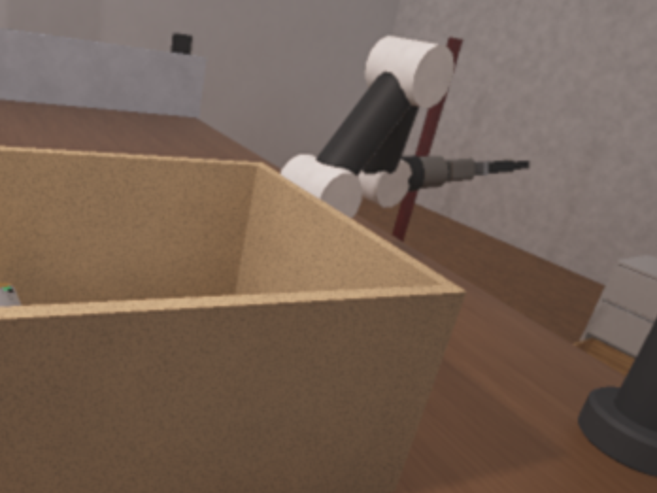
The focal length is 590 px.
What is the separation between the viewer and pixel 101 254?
0.549 meters

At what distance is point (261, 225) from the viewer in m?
0.599

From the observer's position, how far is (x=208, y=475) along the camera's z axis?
337 millimetres

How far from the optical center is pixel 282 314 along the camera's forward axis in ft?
1.043

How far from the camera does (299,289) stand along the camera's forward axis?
21.21 inches

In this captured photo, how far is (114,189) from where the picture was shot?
1.748ft

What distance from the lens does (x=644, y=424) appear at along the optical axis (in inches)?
22.06

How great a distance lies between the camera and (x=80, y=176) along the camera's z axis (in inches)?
20.13

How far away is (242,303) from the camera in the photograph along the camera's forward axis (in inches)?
11.92
